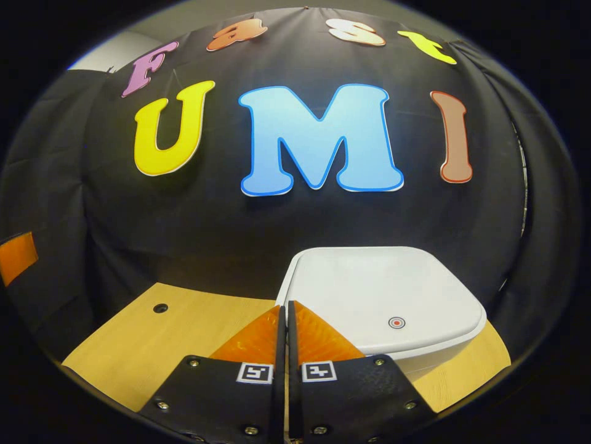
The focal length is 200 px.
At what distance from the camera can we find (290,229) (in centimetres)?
48.0

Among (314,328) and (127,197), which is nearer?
(314,328)

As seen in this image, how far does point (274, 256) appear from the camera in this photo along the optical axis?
0.512m

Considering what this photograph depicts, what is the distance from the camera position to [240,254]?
0.522 metres

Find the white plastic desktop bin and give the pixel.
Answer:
(383, 290)

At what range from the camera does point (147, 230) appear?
0.517 metres

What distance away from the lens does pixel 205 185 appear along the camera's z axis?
1.528ft

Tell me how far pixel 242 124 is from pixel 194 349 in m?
0.643

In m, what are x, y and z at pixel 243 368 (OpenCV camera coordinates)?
(-0.021, 0.071, 0.059)

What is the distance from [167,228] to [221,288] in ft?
0.919

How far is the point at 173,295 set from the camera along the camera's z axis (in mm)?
570

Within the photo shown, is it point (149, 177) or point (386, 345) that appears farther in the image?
point (149, 177)

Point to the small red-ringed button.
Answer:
(396, 322)

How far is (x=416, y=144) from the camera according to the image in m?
0.391

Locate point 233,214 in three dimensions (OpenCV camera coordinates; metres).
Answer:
(-0.158, -0.023, 0.482)

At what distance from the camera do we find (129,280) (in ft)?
1.816

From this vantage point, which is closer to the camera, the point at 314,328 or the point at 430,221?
the point at 314,328

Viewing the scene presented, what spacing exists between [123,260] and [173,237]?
1.003 feet

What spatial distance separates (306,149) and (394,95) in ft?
1.011
